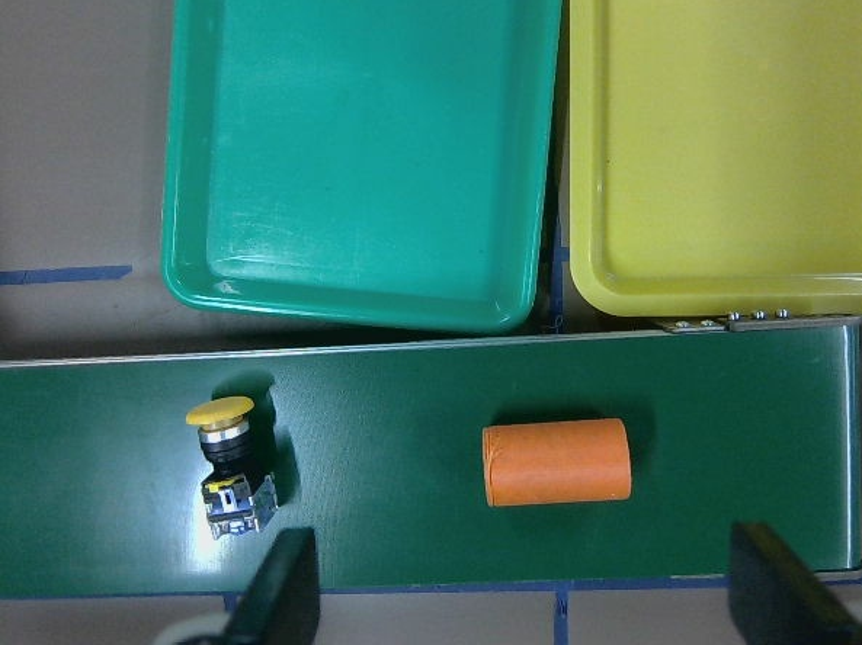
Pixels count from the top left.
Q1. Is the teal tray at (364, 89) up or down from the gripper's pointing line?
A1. up

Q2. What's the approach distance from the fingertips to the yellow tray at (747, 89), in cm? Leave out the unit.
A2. 31.3

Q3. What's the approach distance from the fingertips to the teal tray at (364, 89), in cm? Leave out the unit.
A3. 32.3

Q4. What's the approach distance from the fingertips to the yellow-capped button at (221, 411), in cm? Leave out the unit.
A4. 23.6

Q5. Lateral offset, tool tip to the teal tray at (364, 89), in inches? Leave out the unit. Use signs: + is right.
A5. -3.3

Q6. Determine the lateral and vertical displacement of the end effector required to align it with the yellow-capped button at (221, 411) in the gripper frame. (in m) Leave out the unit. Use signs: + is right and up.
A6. [-0.158, -0.037]

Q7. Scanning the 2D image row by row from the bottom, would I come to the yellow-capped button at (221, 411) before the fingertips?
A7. no

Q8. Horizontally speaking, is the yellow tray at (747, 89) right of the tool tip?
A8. yes

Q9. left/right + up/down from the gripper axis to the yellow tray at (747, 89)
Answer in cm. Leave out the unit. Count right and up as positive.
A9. [17.5, 16.3]

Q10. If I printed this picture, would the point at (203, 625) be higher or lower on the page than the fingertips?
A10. lower

